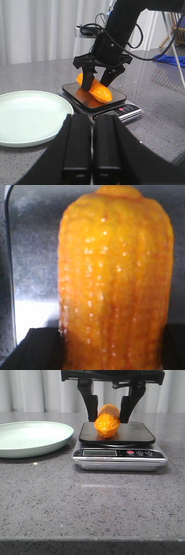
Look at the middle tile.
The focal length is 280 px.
the point at (x=23, y=214)/the corn near (x=115, y=295) farther from lens	the point at (x=23, y=214)
depth reading for the point at (x=14, y=279)	15.1 cm
the point at (x=101, y=312) camera range	9.8 cm
the point at (x=156, y=295) depth from viewpoint	10.2 cm
the point at (x=134, y=306) depth (from camera)	9.9 cm
measured depth of the point at (x=136, y=278)	9.7 cm
the point at (x=124, y=250) depth estimate	9.4 cm
